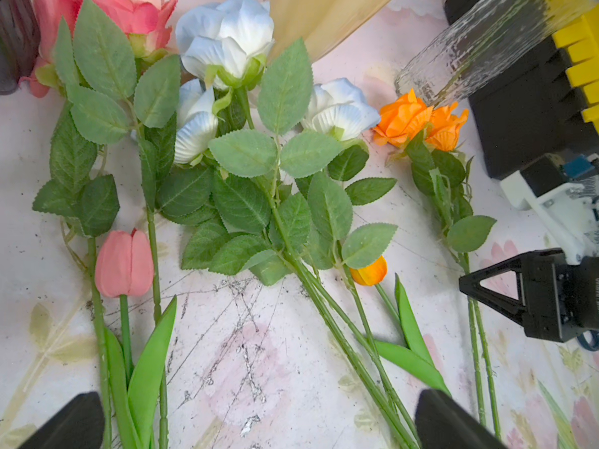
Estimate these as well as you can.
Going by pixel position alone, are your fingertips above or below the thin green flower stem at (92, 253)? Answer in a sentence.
In the photo, the fingertips are below the thin green flower stem at (92, 253).
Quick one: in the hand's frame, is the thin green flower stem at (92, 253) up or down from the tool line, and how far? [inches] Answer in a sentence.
The up/down move of the end effector in its own frame that lines it up with the thin green flower stem at (92, 253) is 1.4 in down.
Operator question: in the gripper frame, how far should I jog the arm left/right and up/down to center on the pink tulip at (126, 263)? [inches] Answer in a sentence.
The sideways and vertical offset from the gripper's axis to the pink tulip at (126, 263) is 3.4 in to the left and 1.3 in down.
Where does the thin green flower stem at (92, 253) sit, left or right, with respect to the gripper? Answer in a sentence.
The thin green flower stem at (92, 253) lies to the gripper's left.
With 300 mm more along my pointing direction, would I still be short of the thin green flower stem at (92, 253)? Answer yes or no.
No
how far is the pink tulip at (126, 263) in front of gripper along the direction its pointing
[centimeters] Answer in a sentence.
Moving straight along its axis, the tool tip reaches the level of the pink tulip at (126, 263) after 12.0 cm.
